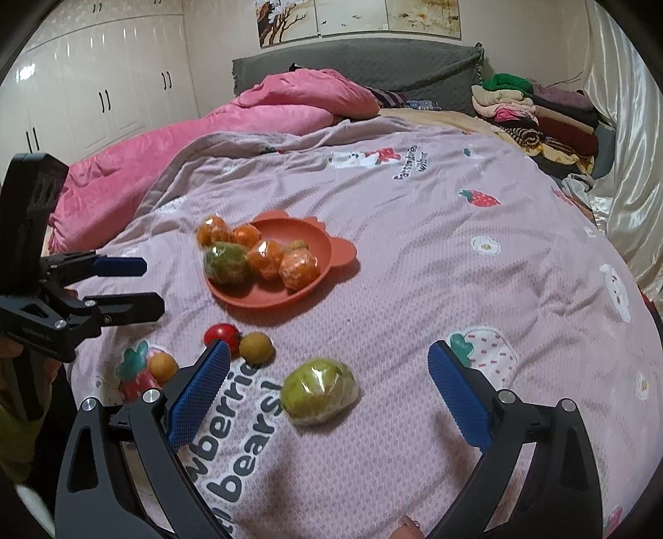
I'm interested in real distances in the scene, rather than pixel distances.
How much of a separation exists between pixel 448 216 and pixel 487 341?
184mm

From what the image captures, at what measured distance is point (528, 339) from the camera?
0.528 ft

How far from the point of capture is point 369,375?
0.538 ft

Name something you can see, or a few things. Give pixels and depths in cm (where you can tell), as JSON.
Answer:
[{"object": "wrapped green fruit", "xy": [318, 392], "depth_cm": 13.8}, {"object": "pink duvet", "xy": [249, 120], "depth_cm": 55.4}, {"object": "red tomato", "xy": [222, 334]}, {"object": "red-brown bear-shaped plate", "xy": [319, 245], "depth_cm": 27.2}, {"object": "small brown fruit", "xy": [256, 347], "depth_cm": 18.2}]

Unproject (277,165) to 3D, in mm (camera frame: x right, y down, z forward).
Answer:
(-105, -222, 485)

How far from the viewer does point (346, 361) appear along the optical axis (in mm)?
175

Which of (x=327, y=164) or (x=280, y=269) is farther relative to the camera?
(x=327, y=164)

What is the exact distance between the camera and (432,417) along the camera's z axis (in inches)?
5.22

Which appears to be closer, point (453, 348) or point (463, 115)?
point (453, 348)

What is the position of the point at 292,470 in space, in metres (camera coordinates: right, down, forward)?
(-0.022, 0.121, 0.121)

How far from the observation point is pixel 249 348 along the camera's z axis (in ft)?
0.597

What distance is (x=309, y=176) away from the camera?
422 mm

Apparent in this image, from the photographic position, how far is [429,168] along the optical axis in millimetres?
432

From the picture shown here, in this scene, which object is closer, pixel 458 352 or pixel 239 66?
pixel 458 352

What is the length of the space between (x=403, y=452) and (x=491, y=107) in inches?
70.40

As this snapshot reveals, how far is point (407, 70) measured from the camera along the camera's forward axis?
4.574 feet

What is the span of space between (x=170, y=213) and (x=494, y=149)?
825mm

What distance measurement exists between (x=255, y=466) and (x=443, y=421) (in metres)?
0.124
